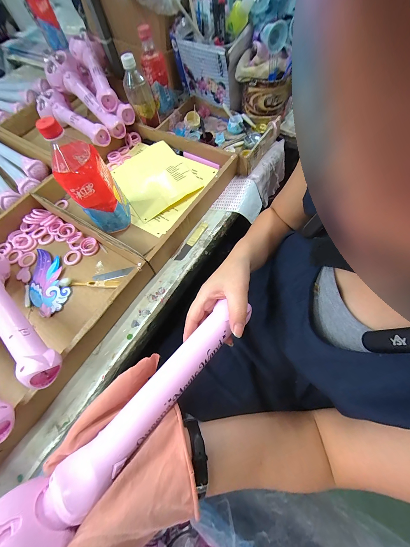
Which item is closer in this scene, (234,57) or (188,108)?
(234,57)

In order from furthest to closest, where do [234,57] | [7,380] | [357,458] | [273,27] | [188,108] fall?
[188,108]
[234,57]
[273,27]
[7,380]
[357,458]

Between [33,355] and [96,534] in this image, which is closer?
[96,534]

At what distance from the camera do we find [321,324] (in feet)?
0.79

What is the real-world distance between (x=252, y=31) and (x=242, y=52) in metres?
0.05

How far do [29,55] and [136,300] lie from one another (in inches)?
48.17

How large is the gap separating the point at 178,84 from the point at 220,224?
505 mm

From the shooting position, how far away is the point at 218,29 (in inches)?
19.97

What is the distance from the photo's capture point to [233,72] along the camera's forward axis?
545 mm

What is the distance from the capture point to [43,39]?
34.51 inches

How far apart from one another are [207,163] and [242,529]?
2.134 ft

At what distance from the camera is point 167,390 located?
22.6 cm

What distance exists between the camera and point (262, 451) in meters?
0.23

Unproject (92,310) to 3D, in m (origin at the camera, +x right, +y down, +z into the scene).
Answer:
(-0.221, 0.072, 0.409)

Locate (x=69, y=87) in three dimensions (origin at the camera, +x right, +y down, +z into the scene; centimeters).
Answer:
(-40.6, -55.6, 62.1)

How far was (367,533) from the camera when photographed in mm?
420

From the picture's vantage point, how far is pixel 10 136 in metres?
0.59

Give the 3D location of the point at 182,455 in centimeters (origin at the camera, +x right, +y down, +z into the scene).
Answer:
(-2.1, 17.1, 19.5)

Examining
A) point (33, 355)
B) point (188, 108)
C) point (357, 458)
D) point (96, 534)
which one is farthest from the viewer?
point (188, 108)

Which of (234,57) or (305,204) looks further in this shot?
(234,57)

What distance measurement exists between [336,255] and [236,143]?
0.52 m

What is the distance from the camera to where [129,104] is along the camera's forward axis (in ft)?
1.82

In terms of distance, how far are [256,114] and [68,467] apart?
2.587 ft
